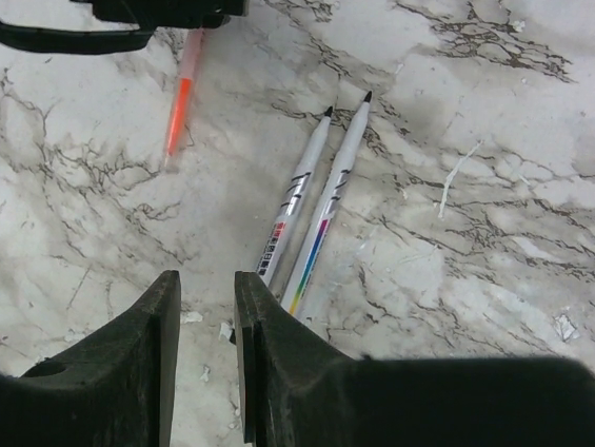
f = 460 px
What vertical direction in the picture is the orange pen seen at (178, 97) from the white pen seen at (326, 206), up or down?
Up.

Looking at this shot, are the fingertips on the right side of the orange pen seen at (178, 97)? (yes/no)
Yes.

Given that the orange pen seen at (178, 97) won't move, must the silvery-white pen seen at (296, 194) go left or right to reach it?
Left.

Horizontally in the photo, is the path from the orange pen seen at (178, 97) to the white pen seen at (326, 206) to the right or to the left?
Right.

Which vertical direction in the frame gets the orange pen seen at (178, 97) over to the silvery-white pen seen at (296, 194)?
Down.

